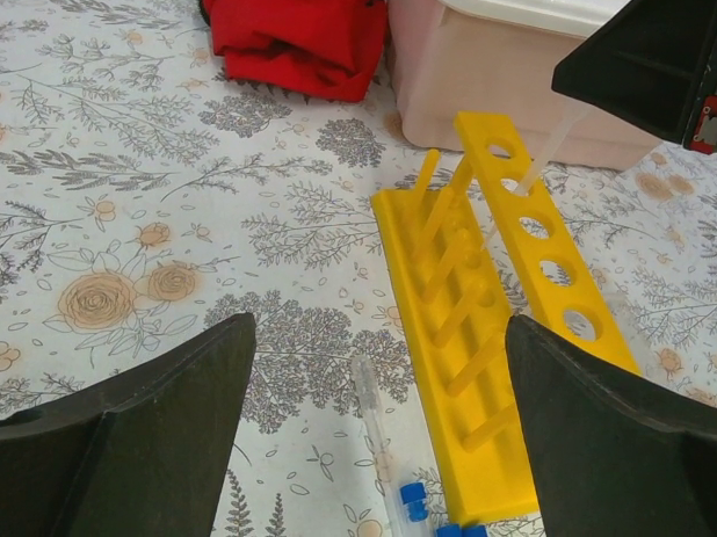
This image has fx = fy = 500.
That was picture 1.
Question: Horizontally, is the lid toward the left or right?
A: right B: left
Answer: A

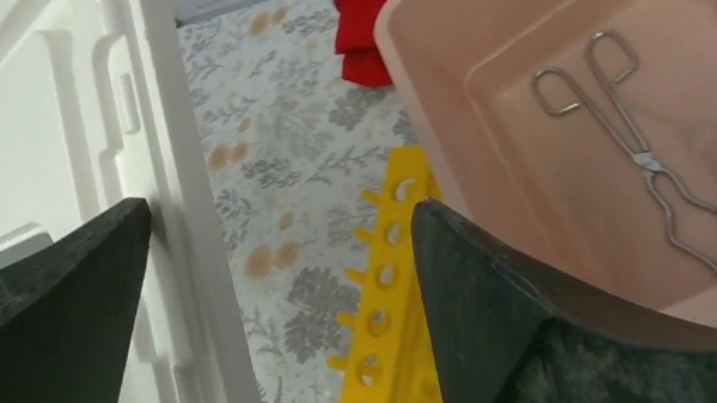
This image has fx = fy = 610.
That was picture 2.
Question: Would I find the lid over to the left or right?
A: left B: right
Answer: A

